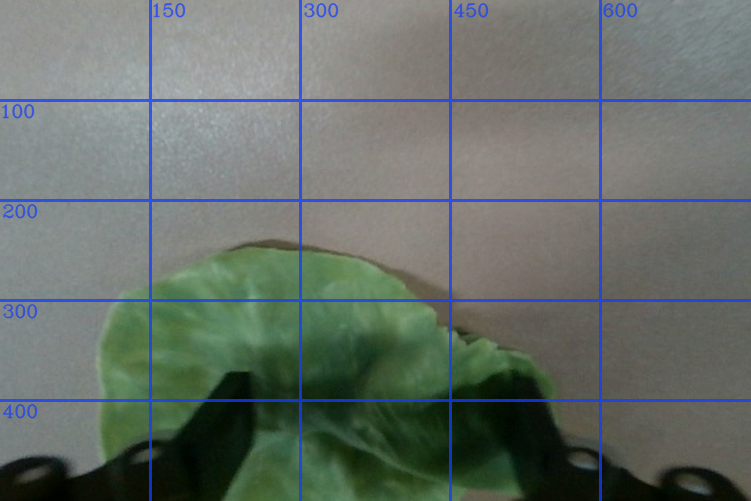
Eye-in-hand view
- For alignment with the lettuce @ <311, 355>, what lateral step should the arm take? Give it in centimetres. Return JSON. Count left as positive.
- {"left_cm": 1.6}
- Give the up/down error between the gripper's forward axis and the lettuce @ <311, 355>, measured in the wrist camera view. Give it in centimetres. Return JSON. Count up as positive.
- {"up_cm": 2.7}
